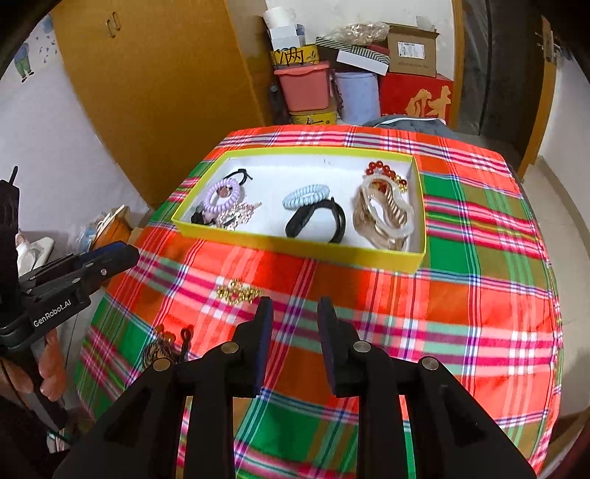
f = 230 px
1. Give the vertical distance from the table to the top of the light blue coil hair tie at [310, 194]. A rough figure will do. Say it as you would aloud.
Three centimetres.
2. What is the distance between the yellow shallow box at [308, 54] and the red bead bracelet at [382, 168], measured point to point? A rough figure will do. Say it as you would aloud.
Seventy-eight centimetres.
